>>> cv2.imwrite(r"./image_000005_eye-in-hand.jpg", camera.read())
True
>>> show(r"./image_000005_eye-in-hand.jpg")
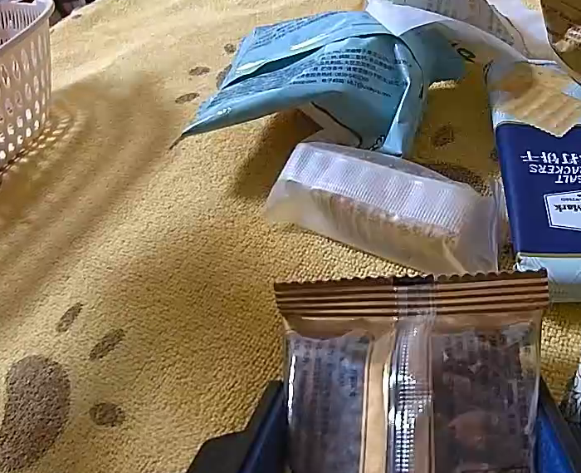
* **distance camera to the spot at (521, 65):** 7.3 inches.
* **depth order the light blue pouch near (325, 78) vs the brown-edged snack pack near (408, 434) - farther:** The light blue pouch.
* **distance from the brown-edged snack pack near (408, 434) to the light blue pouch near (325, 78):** 4.8 inches.
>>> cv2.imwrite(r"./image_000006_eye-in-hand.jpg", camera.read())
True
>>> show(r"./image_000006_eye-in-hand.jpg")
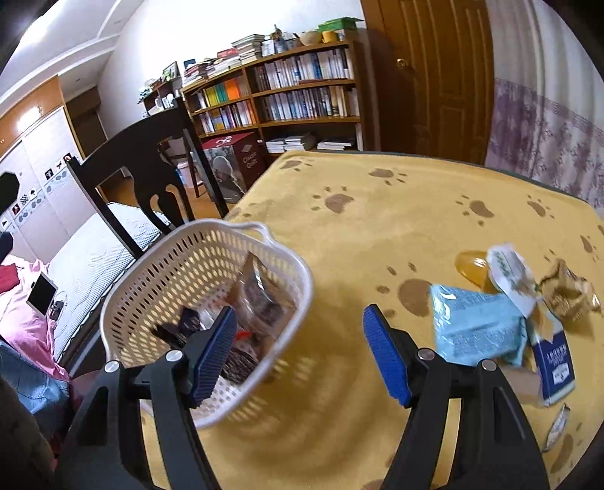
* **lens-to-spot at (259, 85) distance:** 56.1 inches.
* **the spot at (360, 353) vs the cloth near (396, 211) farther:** The cloth near (396, 211).
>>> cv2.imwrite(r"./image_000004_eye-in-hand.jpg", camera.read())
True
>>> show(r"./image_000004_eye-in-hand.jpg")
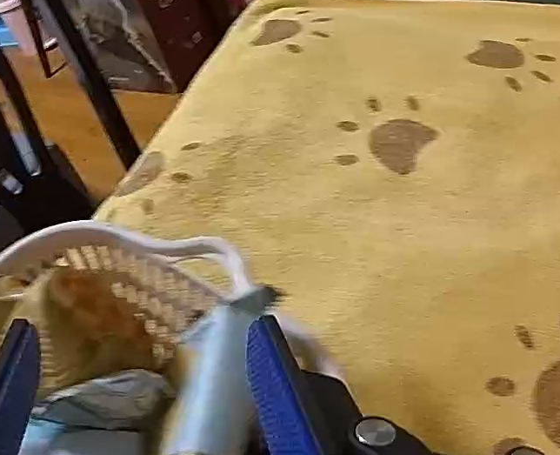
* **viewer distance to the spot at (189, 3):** 67.6 inches.
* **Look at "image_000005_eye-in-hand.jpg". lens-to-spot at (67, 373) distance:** 6.3 inches.
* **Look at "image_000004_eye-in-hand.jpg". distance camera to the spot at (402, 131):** 12.3 inches.
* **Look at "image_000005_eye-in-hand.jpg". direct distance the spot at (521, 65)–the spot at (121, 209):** 7.0 inches.
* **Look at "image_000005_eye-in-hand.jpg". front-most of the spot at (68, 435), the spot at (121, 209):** The spot at (68, 435).
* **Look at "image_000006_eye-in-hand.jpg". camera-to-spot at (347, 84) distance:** 45.7 inches.
